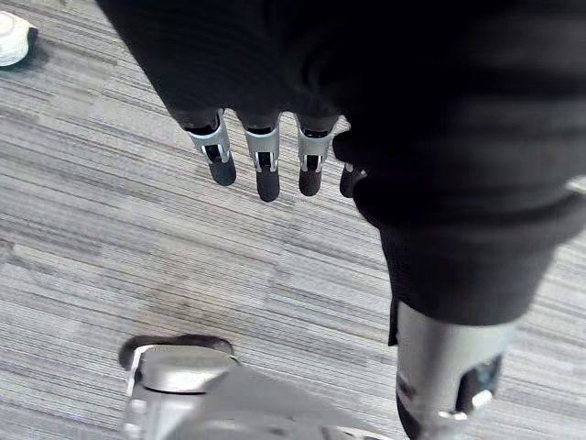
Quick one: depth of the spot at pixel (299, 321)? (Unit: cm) 56.9 cm
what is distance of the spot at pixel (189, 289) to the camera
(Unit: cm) 54.1 cm
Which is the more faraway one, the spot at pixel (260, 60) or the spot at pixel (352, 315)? the spot at pixel (352, 315)
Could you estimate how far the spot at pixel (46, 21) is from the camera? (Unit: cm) 56.8 cm
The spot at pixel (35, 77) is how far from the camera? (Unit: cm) 54.7 cm
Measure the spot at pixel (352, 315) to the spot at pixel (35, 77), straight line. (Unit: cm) 81.8 cm
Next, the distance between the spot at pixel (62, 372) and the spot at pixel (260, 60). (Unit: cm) 65.8 cm
